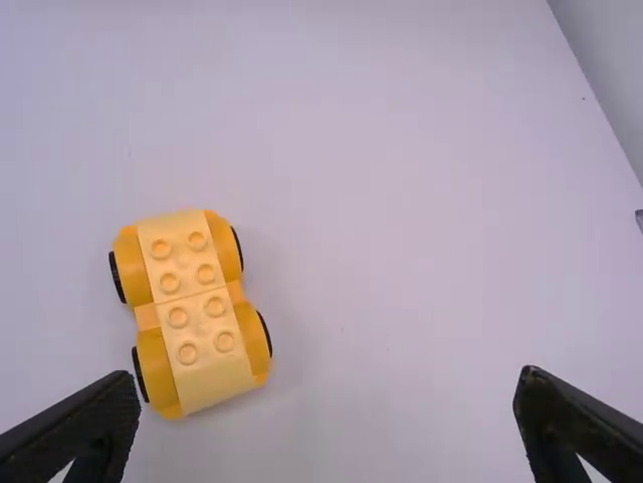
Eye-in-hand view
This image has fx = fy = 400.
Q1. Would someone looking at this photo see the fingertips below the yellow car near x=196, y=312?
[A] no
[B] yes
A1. B

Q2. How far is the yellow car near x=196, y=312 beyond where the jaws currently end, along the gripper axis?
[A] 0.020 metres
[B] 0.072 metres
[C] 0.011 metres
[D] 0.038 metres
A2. B

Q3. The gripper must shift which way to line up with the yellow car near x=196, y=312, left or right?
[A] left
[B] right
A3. A

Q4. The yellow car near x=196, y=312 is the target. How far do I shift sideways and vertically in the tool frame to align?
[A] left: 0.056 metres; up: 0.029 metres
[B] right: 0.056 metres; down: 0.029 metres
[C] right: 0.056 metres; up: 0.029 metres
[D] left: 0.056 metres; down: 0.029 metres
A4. D

